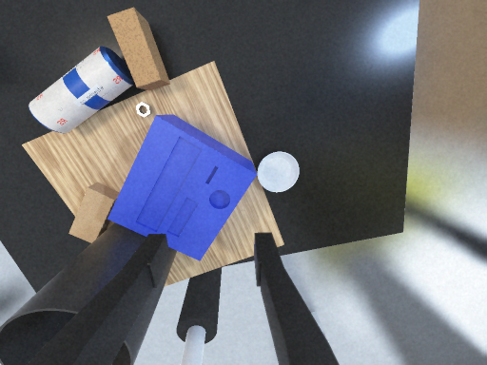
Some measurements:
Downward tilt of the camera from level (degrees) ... 71
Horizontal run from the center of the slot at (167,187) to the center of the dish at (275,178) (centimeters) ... 16.9
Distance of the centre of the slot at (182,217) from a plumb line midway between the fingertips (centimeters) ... 10.3
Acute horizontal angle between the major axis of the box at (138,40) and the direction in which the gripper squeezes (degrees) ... 74
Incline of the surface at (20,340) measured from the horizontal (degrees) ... 90
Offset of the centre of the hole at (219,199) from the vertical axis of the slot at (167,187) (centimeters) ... 7.4
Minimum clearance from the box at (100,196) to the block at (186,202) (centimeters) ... 1.7
